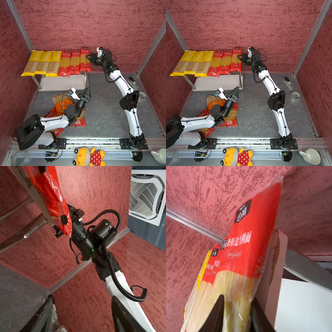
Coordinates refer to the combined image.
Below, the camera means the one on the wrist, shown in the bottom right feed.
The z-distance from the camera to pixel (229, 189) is 8.9 inches.
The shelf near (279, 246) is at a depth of 4.4 inches.
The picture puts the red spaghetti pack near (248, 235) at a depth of 3.8 inches.
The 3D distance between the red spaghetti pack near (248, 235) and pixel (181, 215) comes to 23.4 inches.
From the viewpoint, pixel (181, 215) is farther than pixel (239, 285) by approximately 16.4 inches.
